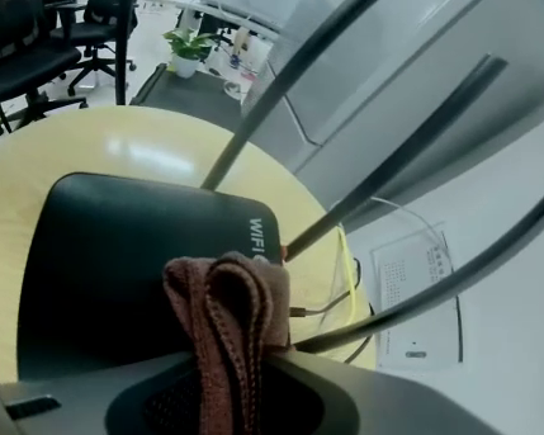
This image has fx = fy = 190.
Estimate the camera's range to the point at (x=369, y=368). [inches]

8.1

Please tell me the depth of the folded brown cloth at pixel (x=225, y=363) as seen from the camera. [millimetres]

68

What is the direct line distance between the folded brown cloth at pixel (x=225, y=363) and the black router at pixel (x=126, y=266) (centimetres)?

8.6

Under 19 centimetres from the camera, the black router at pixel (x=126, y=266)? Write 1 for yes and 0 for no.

1

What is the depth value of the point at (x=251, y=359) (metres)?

0.071

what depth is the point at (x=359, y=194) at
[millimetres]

118

